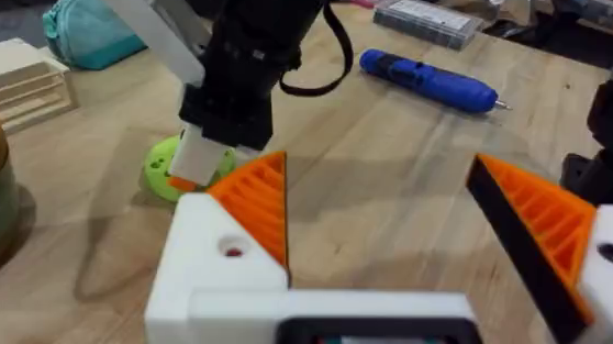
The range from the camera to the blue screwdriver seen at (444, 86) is 57.2 centimeters.
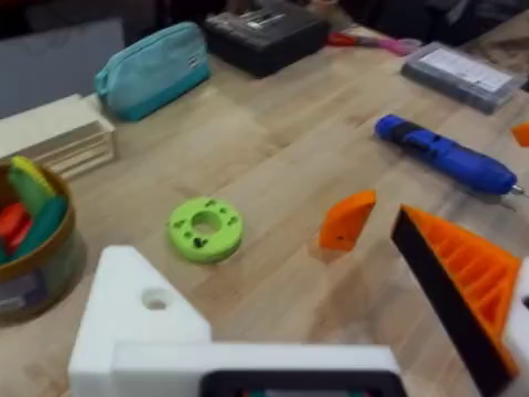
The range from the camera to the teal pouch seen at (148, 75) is 64.1 centimeters.
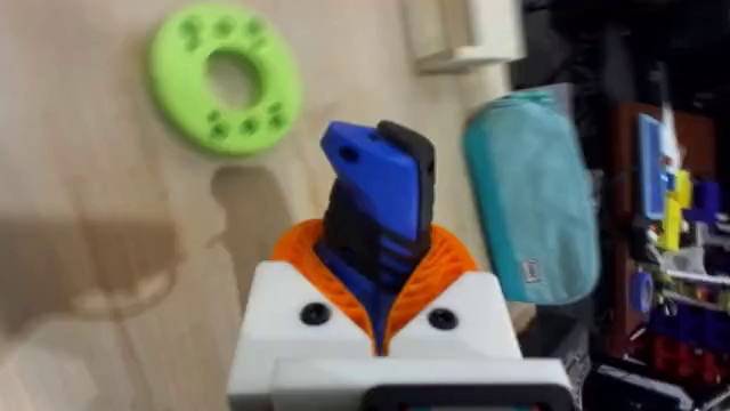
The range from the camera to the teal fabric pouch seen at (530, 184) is 41.5 centimeters.
